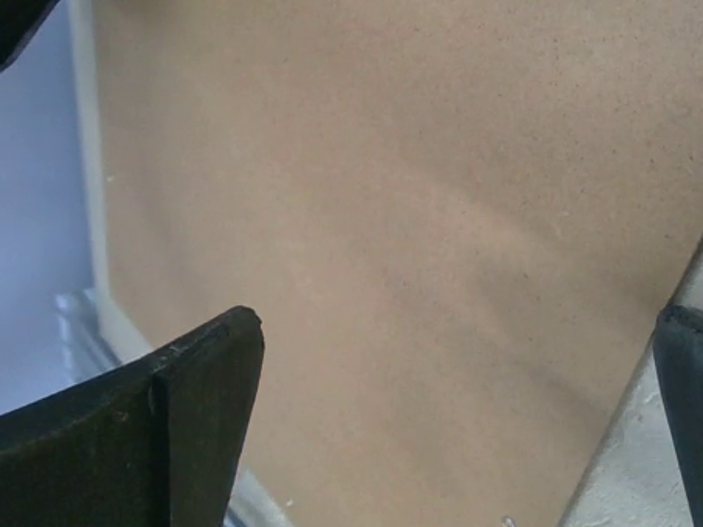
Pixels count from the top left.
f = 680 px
does the point at (294, 95) exceed 50 centimetres in distance from the camera
Write 1 for yes and 0 for no. 0
whats closer to the camera the point at (463, 467) or the point at (571, 276) The point at (571, 276)
What is the depth value of the point at (616, 389)? A rough figure will do. 16 centimetres
Distance, the point at (294, 95) to the point at (38, 165)? A rough figure will do. 29 centimetres
Which of the point at (460, 177) and the point at (38, 165) is at the greater distance from the camera? The point at (38, 165)
